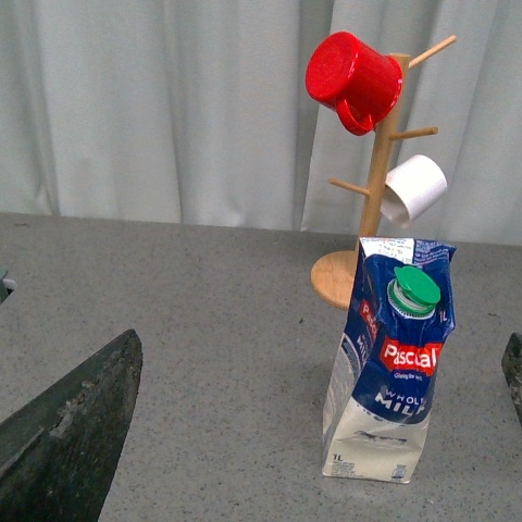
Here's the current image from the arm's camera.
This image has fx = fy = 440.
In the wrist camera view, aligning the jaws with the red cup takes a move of six centimetres right and two centimetres up.
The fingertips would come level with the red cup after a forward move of thirty-five centimetres.
